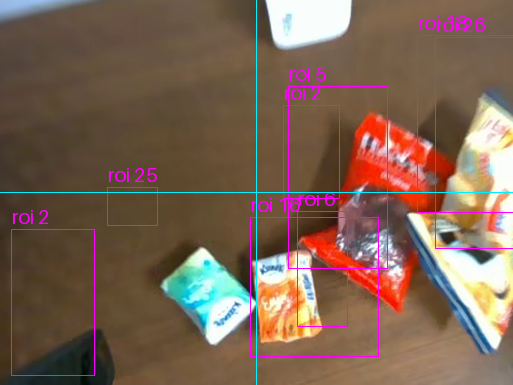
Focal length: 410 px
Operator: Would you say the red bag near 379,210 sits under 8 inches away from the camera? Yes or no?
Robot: no
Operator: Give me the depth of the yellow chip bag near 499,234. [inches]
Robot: 12.3 inches
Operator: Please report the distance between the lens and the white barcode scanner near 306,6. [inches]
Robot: 16.7 inches
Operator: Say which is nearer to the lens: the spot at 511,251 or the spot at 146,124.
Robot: the spot at 511,251
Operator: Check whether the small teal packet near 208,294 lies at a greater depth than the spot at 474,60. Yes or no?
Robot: no
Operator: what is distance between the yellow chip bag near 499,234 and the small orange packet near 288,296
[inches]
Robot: 7.4 inches
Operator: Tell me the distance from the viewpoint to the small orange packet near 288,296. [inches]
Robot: 14.2 inches
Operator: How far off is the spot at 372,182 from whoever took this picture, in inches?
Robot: 14.8 inches
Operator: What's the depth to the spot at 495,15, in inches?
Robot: 17.9 inches
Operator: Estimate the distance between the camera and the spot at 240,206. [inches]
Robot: 16.7 inches
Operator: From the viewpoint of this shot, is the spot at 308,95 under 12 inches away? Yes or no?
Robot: no
